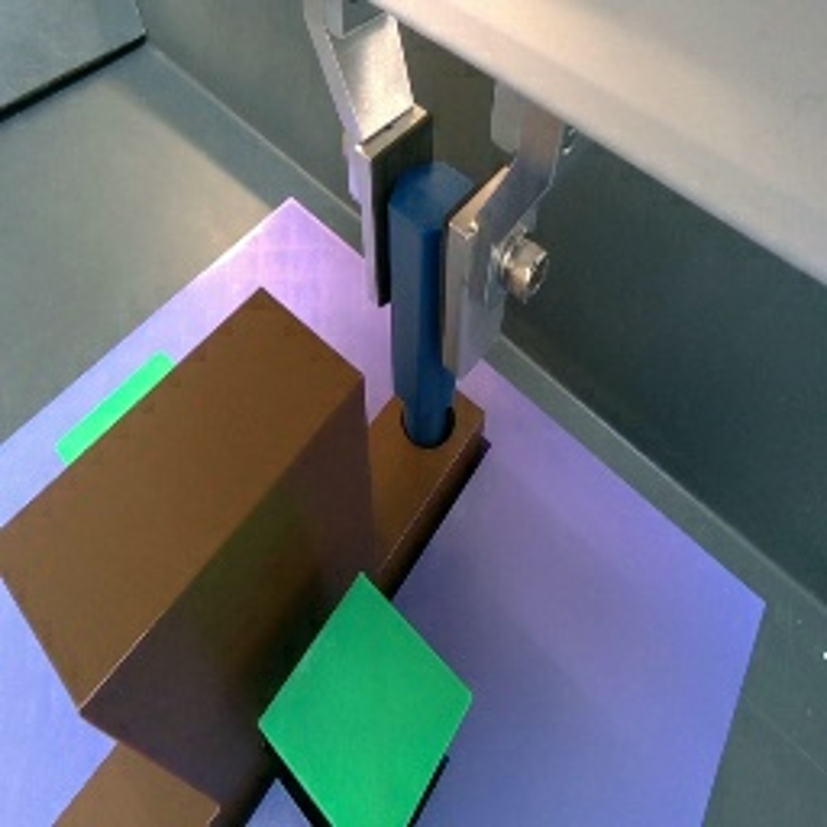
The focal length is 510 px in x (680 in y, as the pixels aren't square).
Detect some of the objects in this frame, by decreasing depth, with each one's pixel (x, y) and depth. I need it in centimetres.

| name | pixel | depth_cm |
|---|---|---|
| brown block | [411, 489] | 16.5 |
| purple board | [602, 650] | 15.9 |
| green block | [143, 379] | 12.4 |
| green block | [366, 718] | 9.6 |
| brown block | [182, 566] | 7.1 |

